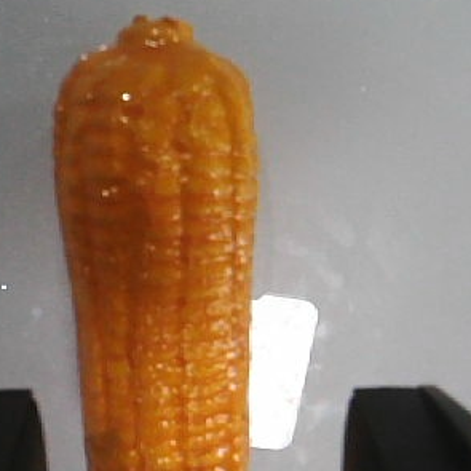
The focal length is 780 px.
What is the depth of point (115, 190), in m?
0.151
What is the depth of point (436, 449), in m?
0.097
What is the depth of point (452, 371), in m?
0.212
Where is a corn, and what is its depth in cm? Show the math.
Pixel: (157, 157)
Edge pixels: (75, 308), (249, 308)
Span in pixels = 249 - 75 = 174 px
True span ≈ 3.6 cm
Distance from the camera = focal length × true span / span in pixels = 780 × 3.6 / 174 = 16.1 cm
